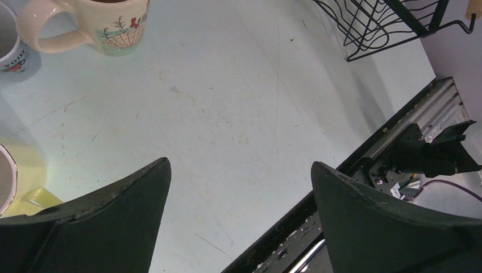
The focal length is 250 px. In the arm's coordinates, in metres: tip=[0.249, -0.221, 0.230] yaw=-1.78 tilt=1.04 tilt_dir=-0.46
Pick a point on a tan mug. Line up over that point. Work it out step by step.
Tan mug: at (111, 19)
Spot straight below the gripper: (180, 165)
Gap right in the picture ≈ -0.087 m
Gap up in the picture ≈ 0.136 m
Picture right, in the arm's axes = (cos(yaw), sin(yaw)) = (cos(-1.78), sin(-1.78)) = (-0.208, -0.978)
Picture up, in the arm's axes = (-sin(yaw), cos(yaw)) = (0.978, -0.208)
Move = gap right · picture right + gap up · picture up = -0.087 · (-0.208, -0.978) + 0.136 · (0.978, -0.208) = (0.151, 0.057) m
New position = tip + move = (0.249, -0.221) + (0.151, 0.057) = (0.400, -0.164) m
Distance to move = √(0.151² + 0.057²) = 0.161 m
Lined up already (within 0.02 m)? 0.161 ≥ 0.02, so no
